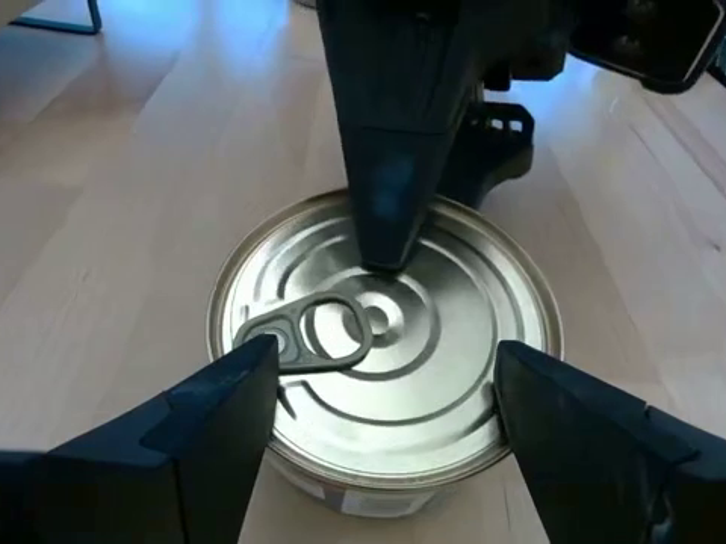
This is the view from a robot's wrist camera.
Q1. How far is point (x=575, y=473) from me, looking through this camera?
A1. about 7.7 centimeters

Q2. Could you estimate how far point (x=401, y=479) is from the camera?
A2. about 9.8 centimeters

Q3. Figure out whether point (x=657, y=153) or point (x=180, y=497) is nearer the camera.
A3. point (x=180, y=497)

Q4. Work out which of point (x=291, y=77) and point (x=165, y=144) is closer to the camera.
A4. point (x=165, y=144)

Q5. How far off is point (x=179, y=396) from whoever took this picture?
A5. about 7.3 centimeters

